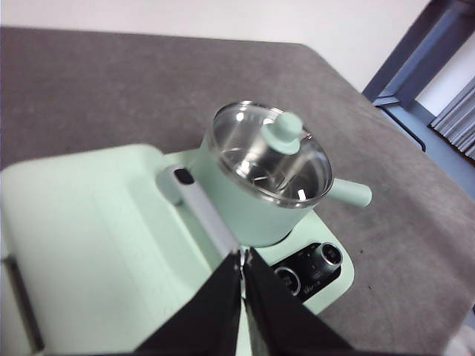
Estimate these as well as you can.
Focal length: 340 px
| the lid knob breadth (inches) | 1.6 |
